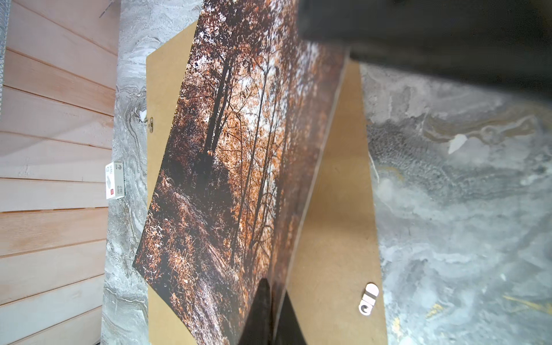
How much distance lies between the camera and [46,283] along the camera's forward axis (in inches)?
13.63

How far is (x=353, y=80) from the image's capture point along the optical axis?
0.520 ft

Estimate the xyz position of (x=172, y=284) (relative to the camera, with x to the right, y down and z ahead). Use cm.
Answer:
(-9.9, 10.1, 19.5)

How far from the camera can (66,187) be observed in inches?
14.36

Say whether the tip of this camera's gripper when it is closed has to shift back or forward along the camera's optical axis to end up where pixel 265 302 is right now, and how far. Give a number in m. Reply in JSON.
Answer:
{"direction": "back", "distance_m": 0.018}

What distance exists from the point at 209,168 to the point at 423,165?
0.165 m

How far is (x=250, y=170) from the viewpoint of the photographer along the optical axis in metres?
0.143

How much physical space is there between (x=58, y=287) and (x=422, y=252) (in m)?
0.569

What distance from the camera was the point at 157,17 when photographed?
1.007 feet

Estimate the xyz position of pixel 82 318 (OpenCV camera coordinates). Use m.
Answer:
(-0.383, 0.269, 0.391)

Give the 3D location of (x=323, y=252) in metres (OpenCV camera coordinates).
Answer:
(0.045, 0.060, 0.164)

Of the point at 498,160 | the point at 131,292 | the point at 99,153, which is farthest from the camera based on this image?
the point at 99,153

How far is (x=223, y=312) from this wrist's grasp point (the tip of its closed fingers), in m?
0.076

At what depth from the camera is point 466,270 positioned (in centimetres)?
12.2

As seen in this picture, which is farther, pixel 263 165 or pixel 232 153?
pixel 232 153

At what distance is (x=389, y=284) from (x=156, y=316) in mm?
303

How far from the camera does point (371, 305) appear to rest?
0.145 m

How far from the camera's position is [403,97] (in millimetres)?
142

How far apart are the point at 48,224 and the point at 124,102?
0.246 meters

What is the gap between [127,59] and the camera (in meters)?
0.349

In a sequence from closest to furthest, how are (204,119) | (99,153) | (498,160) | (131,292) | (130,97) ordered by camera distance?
(498,160) < (204,119) < (131,292) < (130,97) < (99,153)

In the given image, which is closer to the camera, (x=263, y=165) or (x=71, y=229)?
(x=263, y=165)

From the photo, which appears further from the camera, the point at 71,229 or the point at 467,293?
the point at 71,229

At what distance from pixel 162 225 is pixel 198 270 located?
0.251ft

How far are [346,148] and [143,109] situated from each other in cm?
32.4

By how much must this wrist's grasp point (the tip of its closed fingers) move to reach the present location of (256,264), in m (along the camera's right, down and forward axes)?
(-0.008, 0.003, 0.033)

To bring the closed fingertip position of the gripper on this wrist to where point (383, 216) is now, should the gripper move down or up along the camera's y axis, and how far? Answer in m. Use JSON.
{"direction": "up", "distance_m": 0.023}
